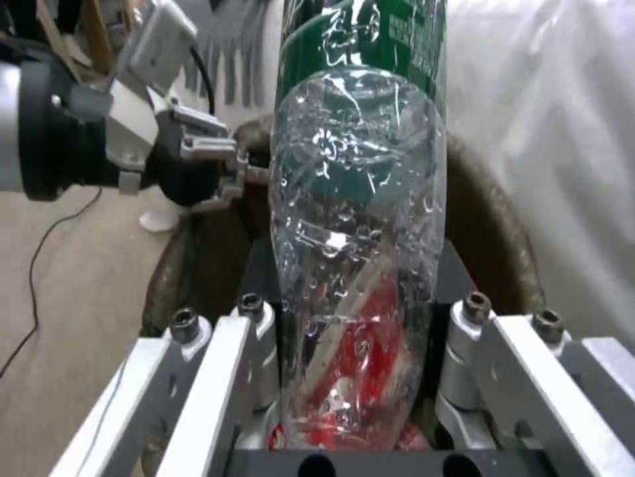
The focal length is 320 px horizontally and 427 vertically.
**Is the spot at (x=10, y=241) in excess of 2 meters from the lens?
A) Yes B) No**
B

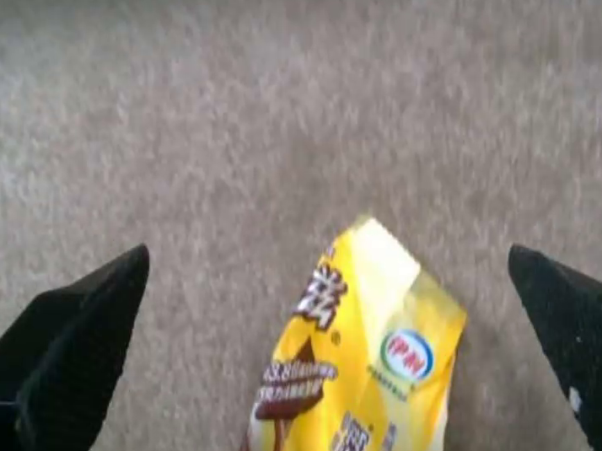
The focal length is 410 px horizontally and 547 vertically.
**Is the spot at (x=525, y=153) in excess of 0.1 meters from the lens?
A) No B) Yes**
B

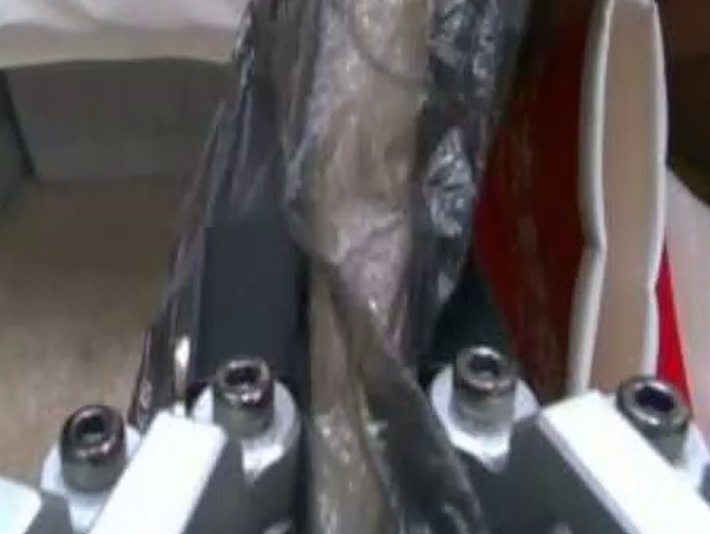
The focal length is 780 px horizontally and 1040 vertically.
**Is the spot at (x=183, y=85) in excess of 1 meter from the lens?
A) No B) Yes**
A

